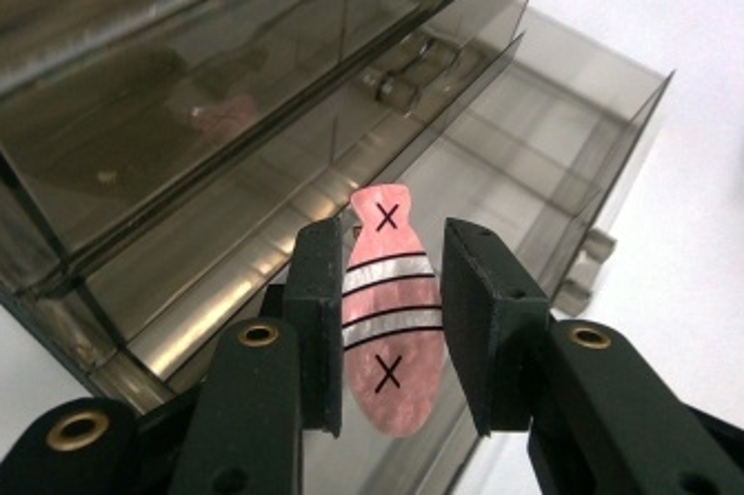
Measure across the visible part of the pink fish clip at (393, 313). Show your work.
Real span ≈ 4.9 cm
Opposite edges: (393, 185), (393, 433)
Span in the image = 433 - 185 = 248 px
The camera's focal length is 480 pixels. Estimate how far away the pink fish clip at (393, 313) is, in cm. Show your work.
Distance = focal length · real span / span in the image = 480 · 4.9 / 248 = 9.5 cm
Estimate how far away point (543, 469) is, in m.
0.068
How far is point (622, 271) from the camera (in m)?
0.177
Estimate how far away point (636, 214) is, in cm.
19.4
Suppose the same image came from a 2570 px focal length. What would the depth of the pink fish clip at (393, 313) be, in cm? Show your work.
Distance = focal length · real span / span in the image = 2570 · 4.9 / 248 = 50.8 cm
